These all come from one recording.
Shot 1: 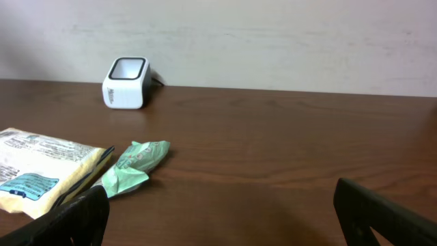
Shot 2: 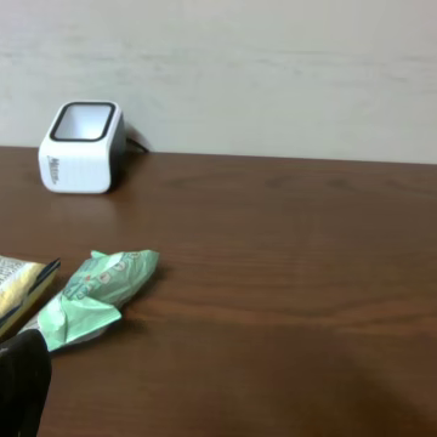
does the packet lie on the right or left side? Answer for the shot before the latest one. left
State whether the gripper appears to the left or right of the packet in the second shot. right
